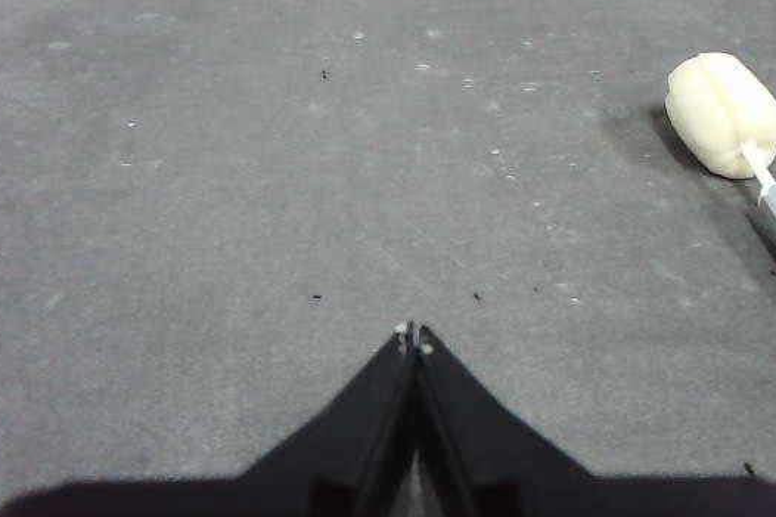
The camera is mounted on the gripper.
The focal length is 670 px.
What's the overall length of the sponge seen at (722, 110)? 7.8cm
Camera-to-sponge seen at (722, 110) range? 37.2cm
